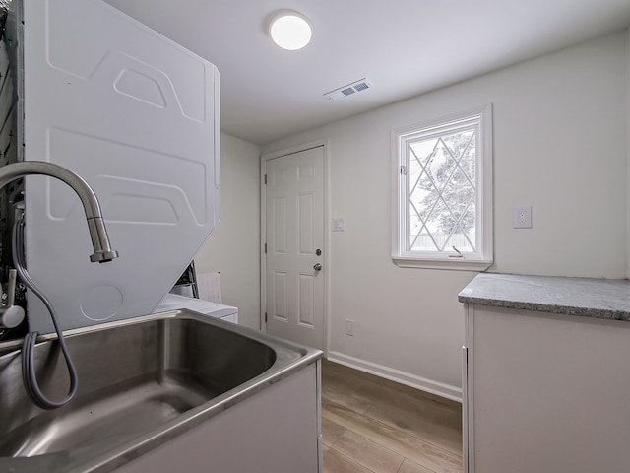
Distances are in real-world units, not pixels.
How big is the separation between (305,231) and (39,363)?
2207mm

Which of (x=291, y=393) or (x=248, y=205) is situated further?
(x=248, y=205)

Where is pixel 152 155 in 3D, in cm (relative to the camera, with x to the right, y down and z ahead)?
(-54, -27, 93)

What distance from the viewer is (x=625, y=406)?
2.80 feet

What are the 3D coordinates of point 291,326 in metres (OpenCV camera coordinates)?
(-0.24, 0.94, 2.89)

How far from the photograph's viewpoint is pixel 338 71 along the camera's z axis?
182cm

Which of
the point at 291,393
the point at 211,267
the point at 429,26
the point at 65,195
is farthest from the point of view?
the point at 211,267

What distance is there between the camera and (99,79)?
813 mm

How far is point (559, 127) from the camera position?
163 cm

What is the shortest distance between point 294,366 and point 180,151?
0.84m

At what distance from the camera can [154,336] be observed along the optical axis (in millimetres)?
938

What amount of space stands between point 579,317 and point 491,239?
98cm

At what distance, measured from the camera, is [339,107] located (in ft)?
7.61

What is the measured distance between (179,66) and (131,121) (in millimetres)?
291

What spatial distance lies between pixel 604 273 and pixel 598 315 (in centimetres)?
93

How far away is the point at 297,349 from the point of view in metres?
0.68

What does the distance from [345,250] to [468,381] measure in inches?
60.7

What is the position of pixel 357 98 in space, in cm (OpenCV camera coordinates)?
(33, -108, 216)

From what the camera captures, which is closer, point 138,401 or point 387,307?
point 138,401

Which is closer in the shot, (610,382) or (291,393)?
(291,393)

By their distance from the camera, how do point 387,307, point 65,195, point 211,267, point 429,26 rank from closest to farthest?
point 65,195 < point 429,26 < point 387,307 < point 211,267

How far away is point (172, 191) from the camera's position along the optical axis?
0.99 meters

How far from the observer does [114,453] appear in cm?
35
